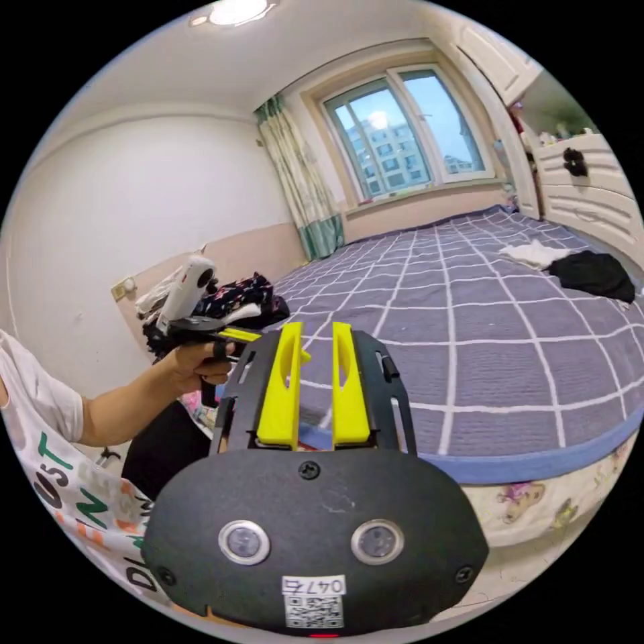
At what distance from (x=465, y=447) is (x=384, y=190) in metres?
3.55

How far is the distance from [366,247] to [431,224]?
1.06m

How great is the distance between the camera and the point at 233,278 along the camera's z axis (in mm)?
2293

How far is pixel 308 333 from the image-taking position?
0.88 m

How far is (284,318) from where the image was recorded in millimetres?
1160

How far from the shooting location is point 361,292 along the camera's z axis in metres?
1.10

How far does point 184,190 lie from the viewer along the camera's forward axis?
63.24 inches

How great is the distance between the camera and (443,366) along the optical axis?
1.427 ft

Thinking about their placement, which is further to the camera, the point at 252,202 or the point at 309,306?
the point at 252,202

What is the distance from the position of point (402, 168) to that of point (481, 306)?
10.138 ft

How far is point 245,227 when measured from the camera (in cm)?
239.4

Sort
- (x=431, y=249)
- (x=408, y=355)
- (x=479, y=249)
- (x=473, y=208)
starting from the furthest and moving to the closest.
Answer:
(x=473, y=208)
(x=431, y=249)
(x=479, y=249)
(x=408, y=355)

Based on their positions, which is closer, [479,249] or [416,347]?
[416,347]

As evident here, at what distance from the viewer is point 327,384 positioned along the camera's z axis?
1.796 ft

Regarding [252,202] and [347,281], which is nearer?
[347,281]

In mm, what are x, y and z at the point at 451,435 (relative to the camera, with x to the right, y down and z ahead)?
(246, 209, 282)

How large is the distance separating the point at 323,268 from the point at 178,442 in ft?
6.99

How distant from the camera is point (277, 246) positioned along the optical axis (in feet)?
9.52

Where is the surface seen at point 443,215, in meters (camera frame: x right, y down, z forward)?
(1.745, -1.647, 2.149)

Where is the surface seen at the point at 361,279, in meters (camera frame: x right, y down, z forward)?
(0.262, -0.346, 1.312)

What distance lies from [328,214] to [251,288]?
250.6 centimetres

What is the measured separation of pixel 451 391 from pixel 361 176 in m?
3.58

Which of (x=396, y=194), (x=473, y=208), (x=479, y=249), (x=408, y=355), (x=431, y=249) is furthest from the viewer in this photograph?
(x=396, y=194)
